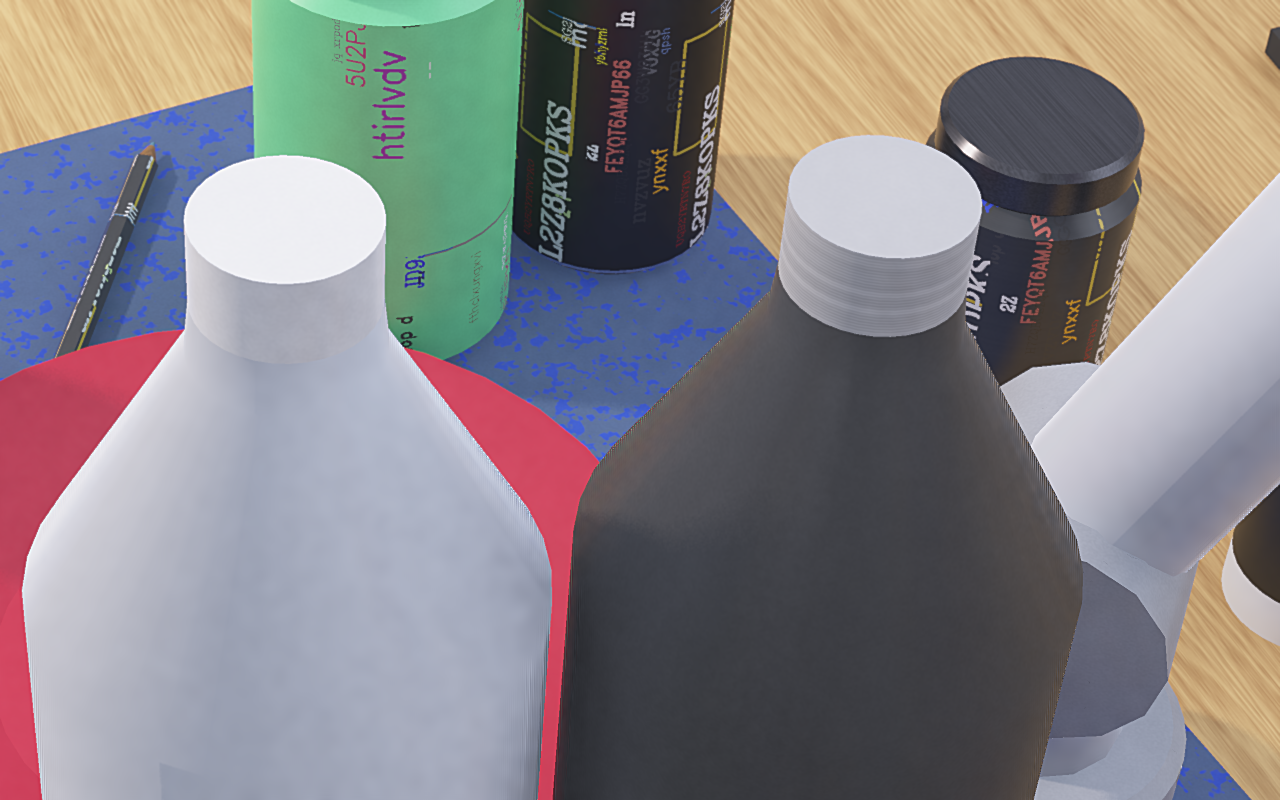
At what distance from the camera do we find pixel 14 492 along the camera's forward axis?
0.830 metres

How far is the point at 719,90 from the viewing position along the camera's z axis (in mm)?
903

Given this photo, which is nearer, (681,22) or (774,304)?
(774,304)

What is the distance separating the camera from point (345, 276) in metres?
0.449

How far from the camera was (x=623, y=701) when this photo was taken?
50.9cm

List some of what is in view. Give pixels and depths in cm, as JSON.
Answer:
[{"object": "pencil", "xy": [109, 253], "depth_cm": 91.0}]

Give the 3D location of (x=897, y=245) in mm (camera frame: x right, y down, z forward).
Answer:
(39, -23, 461)

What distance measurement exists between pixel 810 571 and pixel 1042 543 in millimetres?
45

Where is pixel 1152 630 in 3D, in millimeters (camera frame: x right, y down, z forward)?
(116, 52, 690)

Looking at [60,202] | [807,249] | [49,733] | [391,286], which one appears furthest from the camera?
[60,202]

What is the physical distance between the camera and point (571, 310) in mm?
917

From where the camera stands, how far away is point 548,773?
76.6cm

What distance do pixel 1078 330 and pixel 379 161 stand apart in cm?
20.5

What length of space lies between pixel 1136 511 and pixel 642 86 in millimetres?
253

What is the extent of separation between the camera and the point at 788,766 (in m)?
0.496

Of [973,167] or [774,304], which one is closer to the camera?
[774,304]

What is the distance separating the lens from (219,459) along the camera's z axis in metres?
0.465

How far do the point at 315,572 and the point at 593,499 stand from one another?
0.221ft
